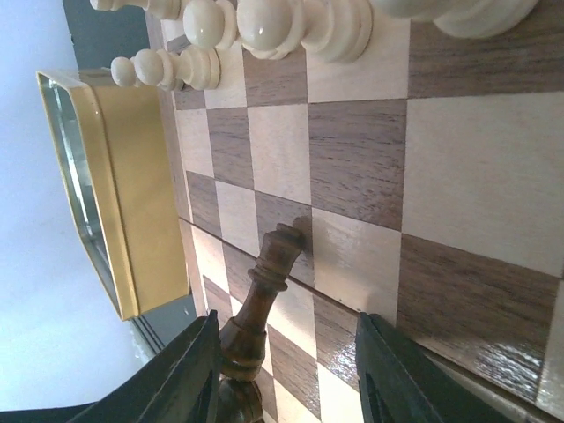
Estimate depth: the spot at <341, 22>.
1. 5 centimeters
2. 7 centimeters
2.
Does the camera see the spot at <263, 110> from a shorter distance than the spot at <465, 130>?
1. No
2. Yes
1.
Please tell me whether the spot at <69, 340> or the spot at <365, 69> is farther from the camera.
1. the spot at <365, 69>
2. the spot at <69, 340>
2.
Need the camera-distance difference: the spot at <89, 62> minus the spot at <478, 187>.
1. 129 centimeters
2. 64 centimeters
3. 32 centimeters
3.
